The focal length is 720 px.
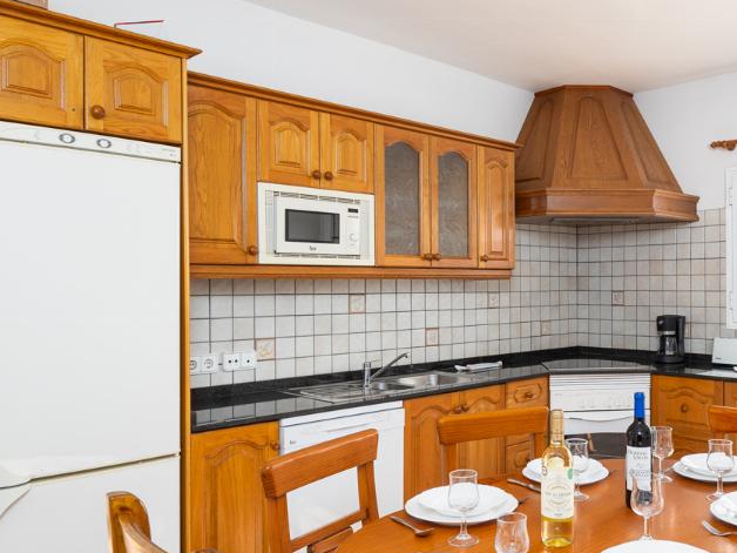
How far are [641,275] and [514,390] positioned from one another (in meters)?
1.36

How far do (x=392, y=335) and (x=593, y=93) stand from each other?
1.94m

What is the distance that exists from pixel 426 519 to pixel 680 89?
347 cm

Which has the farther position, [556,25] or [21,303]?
[556,25]

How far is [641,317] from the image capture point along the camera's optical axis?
4.35 metres

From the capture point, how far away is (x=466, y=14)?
334cm

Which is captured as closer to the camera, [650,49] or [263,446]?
[263,446]

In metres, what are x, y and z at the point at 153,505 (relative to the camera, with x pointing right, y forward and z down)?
(-0.64, 2.52, 0.74)

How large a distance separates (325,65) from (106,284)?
5.60ft

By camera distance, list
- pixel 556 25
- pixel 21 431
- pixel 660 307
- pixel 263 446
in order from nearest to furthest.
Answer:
pixel 21 431, pixel 263 446, pixel 556 25, pixel 660 307

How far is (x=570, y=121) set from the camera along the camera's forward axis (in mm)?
4242

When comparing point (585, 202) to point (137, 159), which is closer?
point (137, 159)

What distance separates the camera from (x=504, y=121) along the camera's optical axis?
4.42 meters

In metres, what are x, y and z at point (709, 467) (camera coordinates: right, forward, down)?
(1.00, 1.93, 0.56)

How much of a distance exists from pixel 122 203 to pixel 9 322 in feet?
1.50

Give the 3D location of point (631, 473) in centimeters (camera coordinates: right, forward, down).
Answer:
(63, 161, 47)

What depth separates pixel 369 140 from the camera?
11.3 feet

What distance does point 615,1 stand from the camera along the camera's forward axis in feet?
9.91

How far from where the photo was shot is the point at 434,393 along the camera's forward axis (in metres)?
3.33

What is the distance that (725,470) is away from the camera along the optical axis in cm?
190

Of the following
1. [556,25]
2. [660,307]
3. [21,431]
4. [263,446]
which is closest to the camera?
[21,431]

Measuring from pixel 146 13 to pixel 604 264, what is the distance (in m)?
2.94

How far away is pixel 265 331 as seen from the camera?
137 inches
